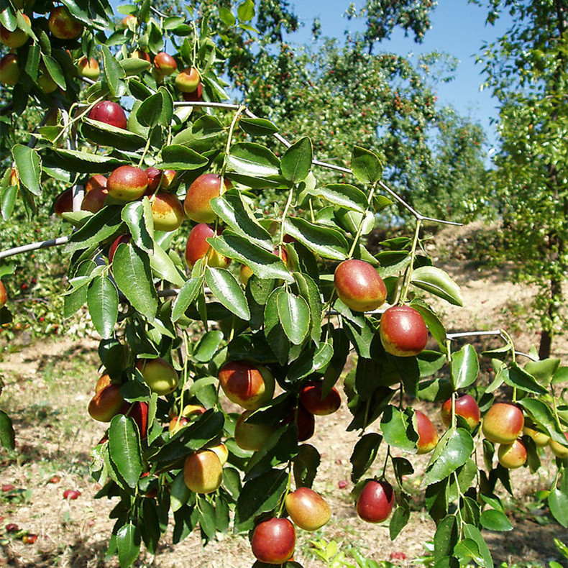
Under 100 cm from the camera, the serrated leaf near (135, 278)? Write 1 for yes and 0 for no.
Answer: 1
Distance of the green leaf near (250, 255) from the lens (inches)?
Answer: Around 16.8 in.
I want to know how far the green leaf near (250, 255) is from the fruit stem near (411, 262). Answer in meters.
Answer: Straight line: 0.097 m.
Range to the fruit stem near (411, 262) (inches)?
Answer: About 18.3 in.
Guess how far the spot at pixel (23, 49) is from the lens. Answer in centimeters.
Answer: Close to 61.2 cm.
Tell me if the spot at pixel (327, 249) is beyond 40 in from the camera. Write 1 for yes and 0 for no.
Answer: 0
